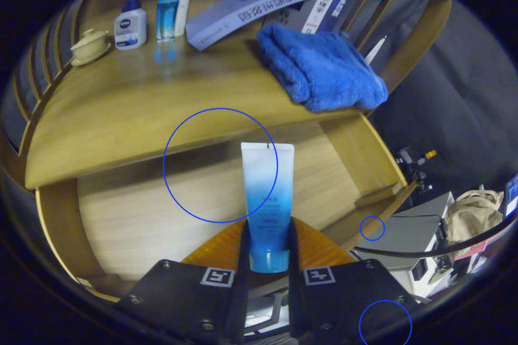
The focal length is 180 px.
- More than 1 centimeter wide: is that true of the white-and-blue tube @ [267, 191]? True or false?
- true
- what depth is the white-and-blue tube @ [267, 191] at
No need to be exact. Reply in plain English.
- The camera is separated from the white-and-blue tube @ [267, 191] by 12 centimeters.
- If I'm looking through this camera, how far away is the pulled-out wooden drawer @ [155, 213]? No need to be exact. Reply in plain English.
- The distance between the lens and the pulled-out wooden drawer @ [155, 213] is 21 centimeters.
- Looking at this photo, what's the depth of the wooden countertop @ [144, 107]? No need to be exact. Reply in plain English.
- The wooden countertop @ [144, 107] appears at a camera distance of 16 centimeters.
